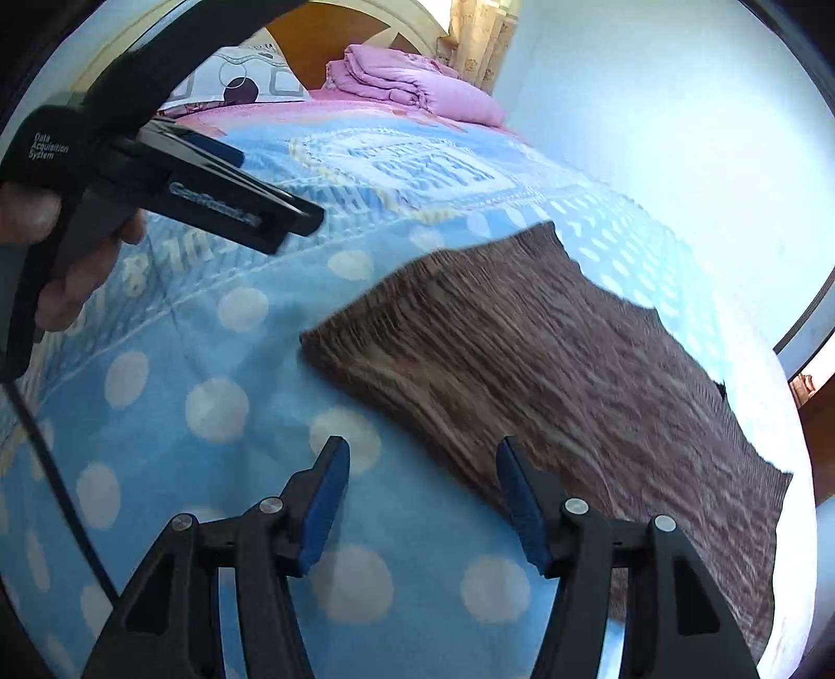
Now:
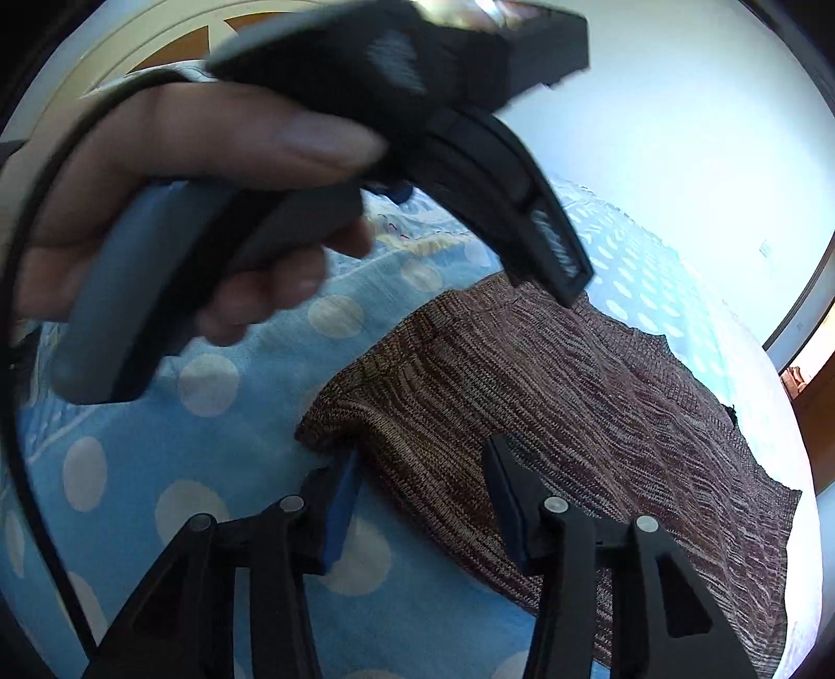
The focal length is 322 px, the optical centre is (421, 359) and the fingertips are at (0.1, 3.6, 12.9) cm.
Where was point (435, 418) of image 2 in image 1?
[425, 342]
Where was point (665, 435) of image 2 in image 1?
[643, 387]
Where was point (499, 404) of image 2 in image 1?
[480, 335]
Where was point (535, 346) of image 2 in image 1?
[520, 297]
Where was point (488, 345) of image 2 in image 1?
[474, 291]
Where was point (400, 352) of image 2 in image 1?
[397, 289]
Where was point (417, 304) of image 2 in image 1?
[417, 256]
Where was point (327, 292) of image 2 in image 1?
[346, 247]
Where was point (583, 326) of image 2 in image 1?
[570, 289]
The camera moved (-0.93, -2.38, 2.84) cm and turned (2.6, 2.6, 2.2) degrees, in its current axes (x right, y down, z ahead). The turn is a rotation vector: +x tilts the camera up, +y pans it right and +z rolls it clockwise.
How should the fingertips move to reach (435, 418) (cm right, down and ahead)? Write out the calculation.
Same point in image 1: (425, 342)
Lens distortion: small
With the camera's turn undone = (425, 342) rotated by (-2.6, -2.6, -2.2) degrees = (410, 357)
Parallax in y = 357 − 418 = -61 px
Pixels from centre = 357 − 359 = -2 px
Depth = (focal length × move down − pixels from centre × move ahead) / parallax = (322 × (-2.38) − (-2) × 2.84) / (-61) = (-766.36 − (-5.68)) / (-61) = -760.68 / (-61) = 12.5 cm
Right of the camera = (x − centre x) × depth / focal length = (435 − 421) × 12.5 / 322 = 0.5 cm
Down from the camera = (y − centre y) × depth / focal length = (418 − 359) × 12.5 / 322 = 2.3 cm
Offset = (right, down, depth) − fingertips = (0.5, 2.3, 12.5) − (0.1, 3.6, 12.9) = (0.4, -1.3, -0.4) cm
If I closed now, would that point be between the fingertips? maybe
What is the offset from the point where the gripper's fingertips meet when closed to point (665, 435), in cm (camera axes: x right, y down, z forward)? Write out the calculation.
Same point in image 1: (643, 387)
Lens distortion: too large to triangulate
Estimated depth ≈ 14.6 cm
Right of the camera ≈ 14.5 cm
Down from the camera ≈ 4.5 cm
Offset = (right, down, depth) − fingertips = (14.5, 4.5, 14.6) − (0.1, 3.6, 12.9) = (14.4, 0.9, 1.7) cm
If I closed now, would that point be between the fingertips? no
